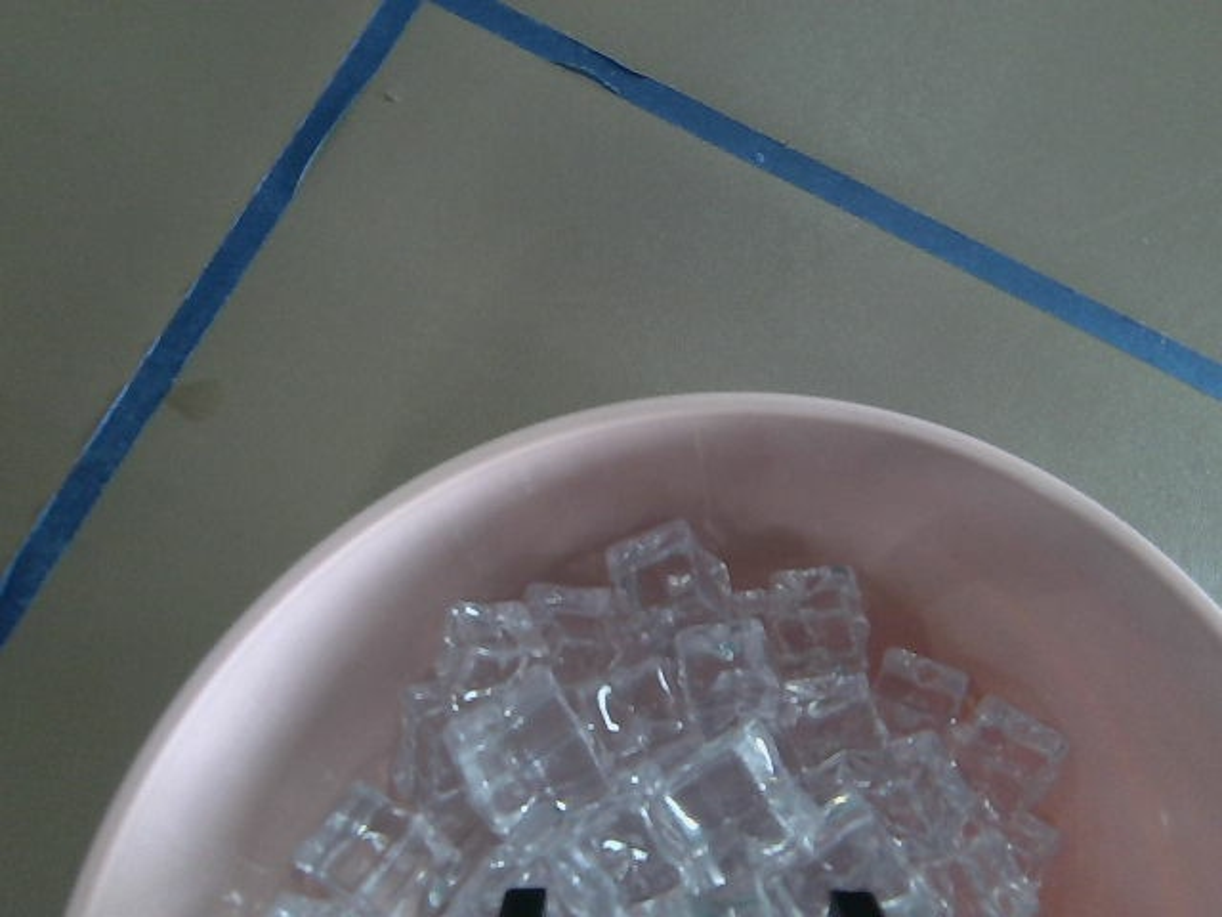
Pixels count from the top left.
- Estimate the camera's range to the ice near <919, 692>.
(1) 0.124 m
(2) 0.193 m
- 2
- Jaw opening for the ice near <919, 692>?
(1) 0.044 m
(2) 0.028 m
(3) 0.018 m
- 3
